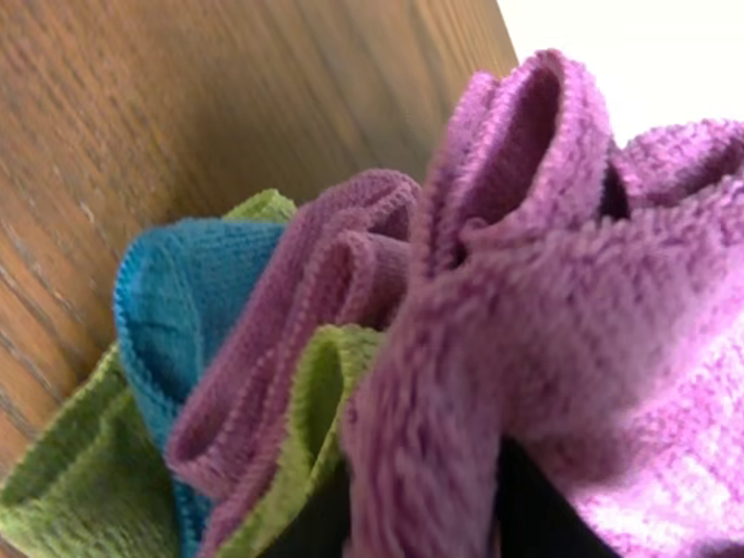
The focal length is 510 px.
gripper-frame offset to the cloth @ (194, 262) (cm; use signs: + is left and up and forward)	[+5, +2, +3]
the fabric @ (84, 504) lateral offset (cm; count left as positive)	+8
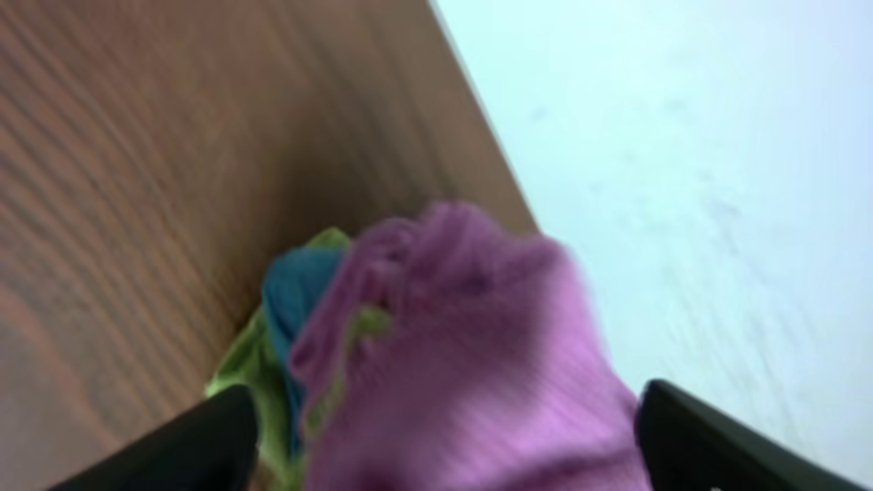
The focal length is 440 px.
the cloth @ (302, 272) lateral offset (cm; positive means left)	+7
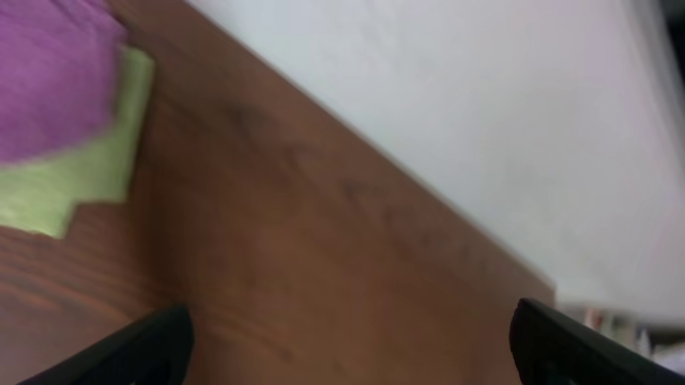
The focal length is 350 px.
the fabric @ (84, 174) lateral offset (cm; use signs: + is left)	+21
